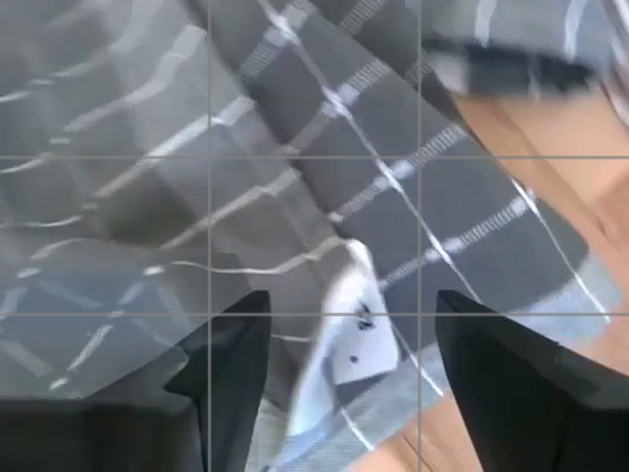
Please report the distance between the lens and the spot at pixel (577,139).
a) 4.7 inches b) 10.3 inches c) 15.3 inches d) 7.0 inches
d

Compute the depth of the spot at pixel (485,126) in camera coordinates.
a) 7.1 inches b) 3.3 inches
a

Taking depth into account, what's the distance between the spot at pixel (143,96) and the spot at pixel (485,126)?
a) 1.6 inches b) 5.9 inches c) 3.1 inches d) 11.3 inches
b

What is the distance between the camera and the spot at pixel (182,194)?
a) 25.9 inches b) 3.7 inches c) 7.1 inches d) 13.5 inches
c

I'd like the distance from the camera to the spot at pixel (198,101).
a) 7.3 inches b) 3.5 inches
a

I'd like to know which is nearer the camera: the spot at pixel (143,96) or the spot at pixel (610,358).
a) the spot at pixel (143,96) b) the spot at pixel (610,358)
b

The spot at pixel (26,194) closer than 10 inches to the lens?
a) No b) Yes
b

